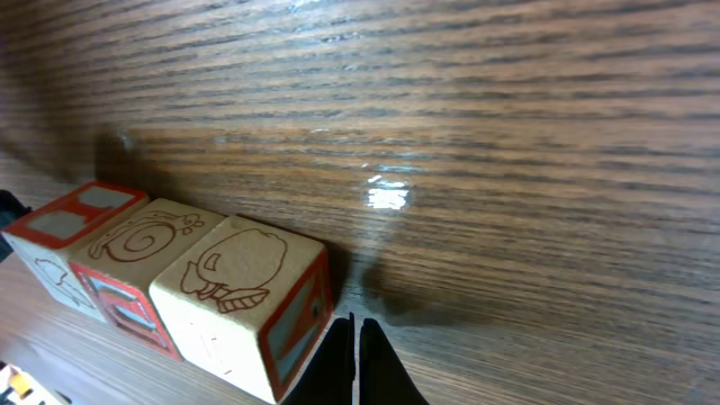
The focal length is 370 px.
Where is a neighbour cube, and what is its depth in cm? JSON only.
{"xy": [241, 294], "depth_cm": 7.8}
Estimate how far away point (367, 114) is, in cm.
6.8
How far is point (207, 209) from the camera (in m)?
0.11
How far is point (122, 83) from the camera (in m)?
0.09
